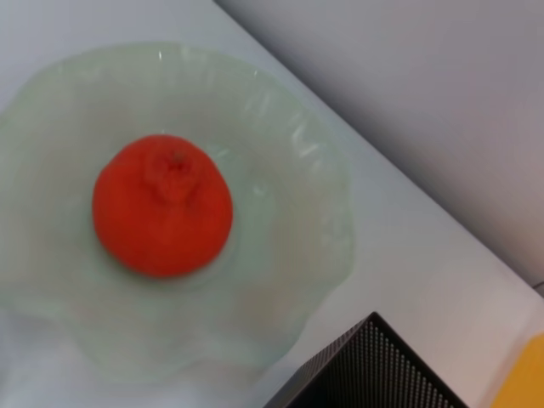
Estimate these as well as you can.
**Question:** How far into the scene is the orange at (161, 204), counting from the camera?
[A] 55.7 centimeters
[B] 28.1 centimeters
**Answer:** [B]

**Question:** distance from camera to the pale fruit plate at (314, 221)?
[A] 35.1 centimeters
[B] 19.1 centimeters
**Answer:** [A]

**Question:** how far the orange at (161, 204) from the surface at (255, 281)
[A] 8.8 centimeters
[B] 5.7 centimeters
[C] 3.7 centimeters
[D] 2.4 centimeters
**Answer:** [A]

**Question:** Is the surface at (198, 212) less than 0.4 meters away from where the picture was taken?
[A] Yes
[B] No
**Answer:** [A]

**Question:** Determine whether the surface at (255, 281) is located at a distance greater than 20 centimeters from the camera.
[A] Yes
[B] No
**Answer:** [A]

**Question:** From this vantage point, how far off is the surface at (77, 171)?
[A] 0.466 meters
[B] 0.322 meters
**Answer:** [B]

